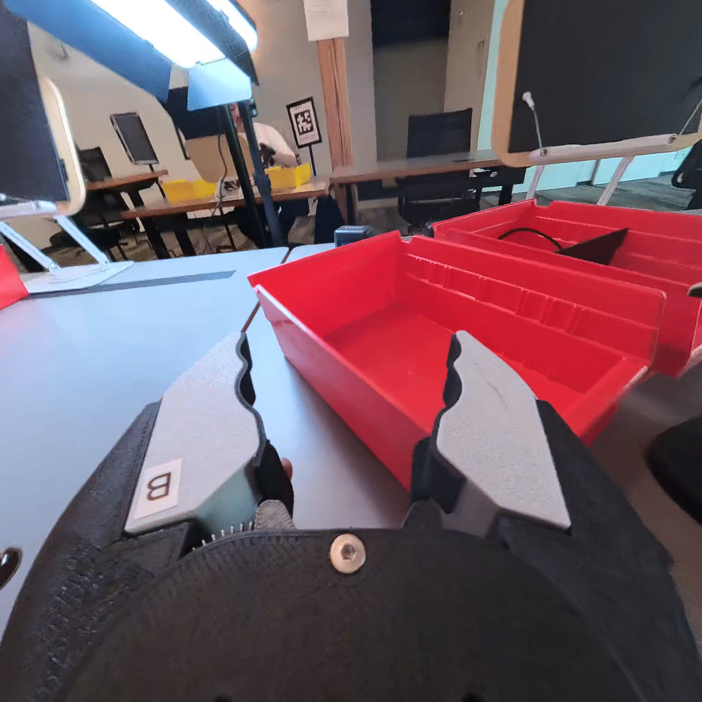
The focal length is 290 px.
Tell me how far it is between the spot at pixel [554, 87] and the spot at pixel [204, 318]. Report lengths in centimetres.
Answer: 65.5 centimetres
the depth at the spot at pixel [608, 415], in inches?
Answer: 8.4 inches
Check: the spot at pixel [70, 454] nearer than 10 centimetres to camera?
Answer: No
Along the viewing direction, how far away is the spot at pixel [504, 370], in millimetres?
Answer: 98 millimetres
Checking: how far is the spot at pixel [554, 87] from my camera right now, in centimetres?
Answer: 45.9 centimetres
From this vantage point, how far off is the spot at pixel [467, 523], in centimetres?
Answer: 6.7 centimetres
